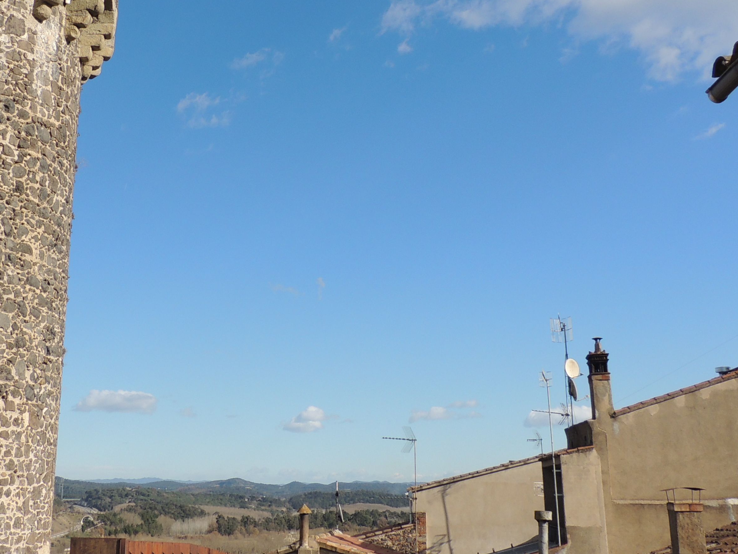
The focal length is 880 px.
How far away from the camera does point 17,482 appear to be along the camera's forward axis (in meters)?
9.63

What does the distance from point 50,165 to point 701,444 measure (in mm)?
13997

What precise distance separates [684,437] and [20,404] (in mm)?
13626

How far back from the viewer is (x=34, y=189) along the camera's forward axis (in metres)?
9.94

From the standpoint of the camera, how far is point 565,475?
19.0 m

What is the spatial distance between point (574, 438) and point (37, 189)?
17696 millimetres

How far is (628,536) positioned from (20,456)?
1323 cm

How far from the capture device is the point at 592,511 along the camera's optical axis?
18.8 m

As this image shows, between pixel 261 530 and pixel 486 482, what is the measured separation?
43.2 m

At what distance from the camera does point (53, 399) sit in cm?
1050

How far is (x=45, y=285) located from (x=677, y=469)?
1354 centimetres

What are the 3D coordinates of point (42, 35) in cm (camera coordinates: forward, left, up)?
(1022, 400, 296)

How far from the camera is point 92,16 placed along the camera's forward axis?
36.2 feet

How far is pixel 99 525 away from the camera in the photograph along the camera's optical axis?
5907 cm

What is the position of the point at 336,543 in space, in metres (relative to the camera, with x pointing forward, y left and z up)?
(22.43, 0.90, -6.48)

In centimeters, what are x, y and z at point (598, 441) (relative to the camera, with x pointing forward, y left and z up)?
(1927, -463, -333)

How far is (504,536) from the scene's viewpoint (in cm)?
2309

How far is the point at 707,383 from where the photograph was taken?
61.4 feet
